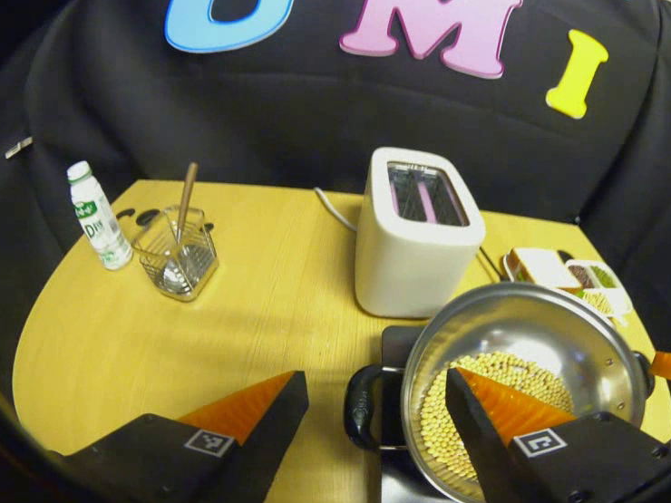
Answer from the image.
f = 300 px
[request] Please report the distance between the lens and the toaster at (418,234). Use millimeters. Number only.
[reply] 255
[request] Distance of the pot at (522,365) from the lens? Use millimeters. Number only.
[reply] 233
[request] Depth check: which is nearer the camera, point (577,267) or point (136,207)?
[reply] point (577,267)
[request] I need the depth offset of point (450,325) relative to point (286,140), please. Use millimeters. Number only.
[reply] -375
